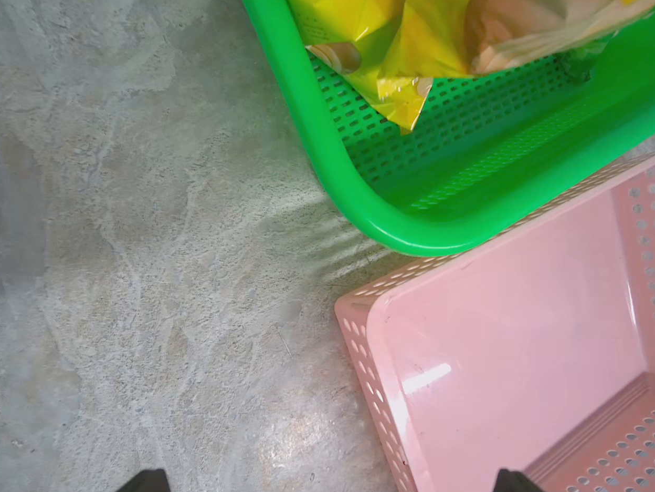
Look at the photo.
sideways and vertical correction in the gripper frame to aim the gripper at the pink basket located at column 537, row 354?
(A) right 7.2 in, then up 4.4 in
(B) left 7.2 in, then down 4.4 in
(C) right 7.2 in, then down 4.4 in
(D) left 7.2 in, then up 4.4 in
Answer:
C
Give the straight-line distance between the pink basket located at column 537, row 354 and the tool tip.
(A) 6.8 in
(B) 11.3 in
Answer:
B
